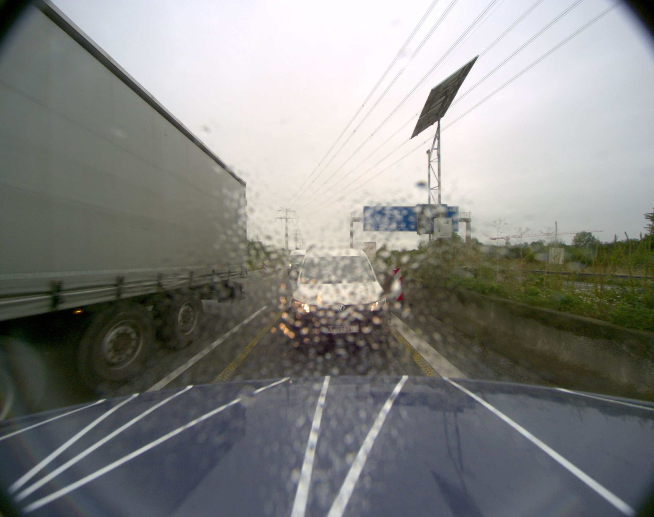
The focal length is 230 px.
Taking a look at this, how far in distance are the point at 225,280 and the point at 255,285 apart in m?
10.2

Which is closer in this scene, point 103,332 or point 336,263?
point 103,332

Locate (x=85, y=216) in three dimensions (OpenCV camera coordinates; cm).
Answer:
(-257, -47, 244)

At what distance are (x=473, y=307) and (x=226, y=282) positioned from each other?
5321 mm

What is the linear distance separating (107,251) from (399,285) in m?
6.53

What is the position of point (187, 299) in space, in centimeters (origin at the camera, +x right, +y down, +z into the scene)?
(-254, 69, 415)

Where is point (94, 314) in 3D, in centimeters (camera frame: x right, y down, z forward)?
(-256, 59, 251)

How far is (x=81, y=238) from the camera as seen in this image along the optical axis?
2.38m

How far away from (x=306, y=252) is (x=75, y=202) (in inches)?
901

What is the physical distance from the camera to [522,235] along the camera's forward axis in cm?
480

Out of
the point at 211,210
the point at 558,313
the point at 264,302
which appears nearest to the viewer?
the point at 558,313

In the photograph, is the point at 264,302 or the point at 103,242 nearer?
the point at 103,242

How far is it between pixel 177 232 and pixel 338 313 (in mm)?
3037

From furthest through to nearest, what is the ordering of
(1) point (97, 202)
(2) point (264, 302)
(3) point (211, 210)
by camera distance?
(2) point (264, 302)
(3) point (211, 210)
(1) point (97, 202)

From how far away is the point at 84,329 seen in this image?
2.46 m

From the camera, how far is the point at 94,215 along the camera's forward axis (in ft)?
8.31

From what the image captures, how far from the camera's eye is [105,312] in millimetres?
2618

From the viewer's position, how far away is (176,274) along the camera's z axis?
12.6 ft

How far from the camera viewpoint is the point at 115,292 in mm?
2700

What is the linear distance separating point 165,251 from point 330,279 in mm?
3613

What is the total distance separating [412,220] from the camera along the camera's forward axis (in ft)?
127

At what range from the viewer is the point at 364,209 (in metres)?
38.6

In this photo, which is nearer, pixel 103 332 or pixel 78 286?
pixel 78 286
